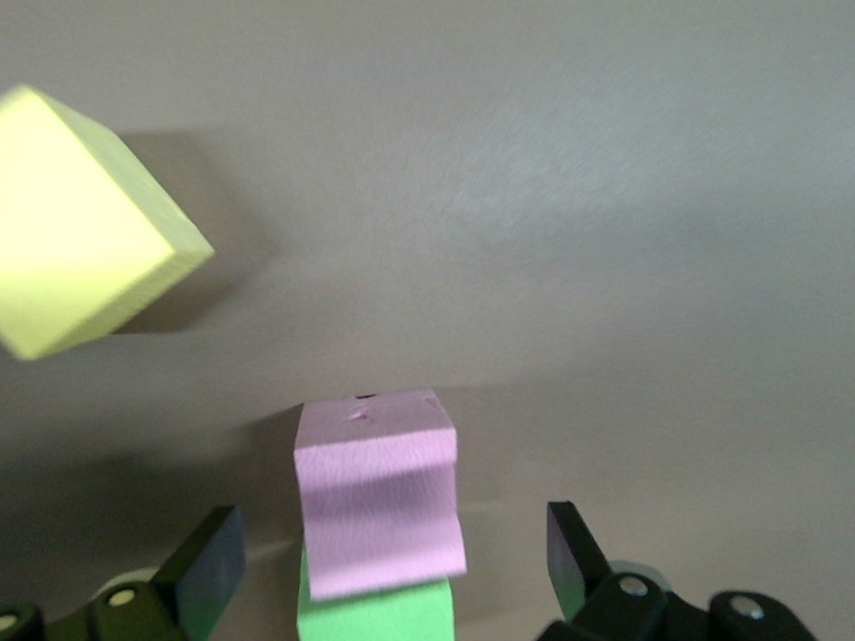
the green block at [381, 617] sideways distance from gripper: 0.8 cm left
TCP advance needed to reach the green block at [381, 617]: 2.7 cm
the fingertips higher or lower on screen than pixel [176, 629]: Higher
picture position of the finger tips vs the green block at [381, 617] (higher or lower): Higher
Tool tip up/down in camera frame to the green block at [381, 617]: Down
